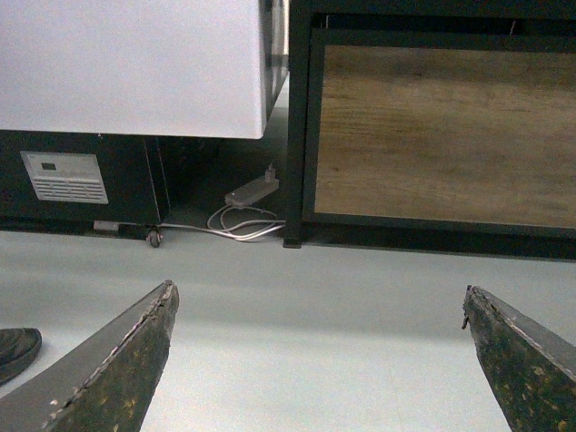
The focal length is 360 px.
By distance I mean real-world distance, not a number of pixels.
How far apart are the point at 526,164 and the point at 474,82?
24.8 centimetres

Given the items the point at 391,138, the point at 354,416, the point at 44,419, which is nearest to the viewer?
the point at 44,419

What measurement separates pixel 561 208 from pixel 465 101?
40.7 cm

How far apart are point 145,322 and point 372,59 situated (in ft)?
2.62

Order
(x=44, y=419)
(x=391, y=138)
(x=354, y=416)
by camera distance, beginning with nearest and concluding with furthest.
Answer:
(x=44, y=419) → (x=354, y=416) → (x=391, y=138)

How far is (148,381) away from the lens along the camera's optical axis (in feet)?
0.28

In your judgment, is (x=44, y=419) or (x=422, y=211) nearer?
(x=44, y=419)

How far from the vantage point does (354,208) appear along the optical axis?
0.95 meters

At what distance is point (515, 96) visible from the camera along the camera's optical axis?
0.78 meters

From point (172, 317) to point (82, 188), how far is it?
1.00 m

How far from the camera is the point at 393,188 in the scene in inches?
35.87

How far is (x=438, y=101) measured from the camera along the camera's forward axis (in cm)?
79.7

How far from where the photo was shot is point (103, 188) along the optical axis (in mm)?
948

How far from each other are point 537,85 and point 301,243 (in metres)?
0.67

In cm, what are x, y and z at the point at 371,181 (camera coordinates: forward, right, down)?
(90.5, 20.7, -8.7)

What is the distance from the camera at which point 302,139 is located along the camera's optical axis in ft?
2.79

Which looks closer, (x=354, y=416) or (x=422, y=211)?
(x=354, y=416)

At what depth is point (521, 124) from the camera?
0.81 m

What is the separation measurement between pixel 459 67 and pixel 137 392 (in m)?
0.86

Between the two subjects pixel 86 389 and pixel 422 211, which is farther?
pixel 422 211

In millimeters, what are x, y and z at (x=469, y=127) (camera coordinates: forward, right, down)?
(816, 410, -200)

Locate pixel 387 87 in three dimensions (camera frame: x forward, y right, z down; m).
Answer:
(0.786, 0.216, -0.279)

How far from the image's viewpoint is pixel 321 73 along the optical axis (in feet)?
2.54
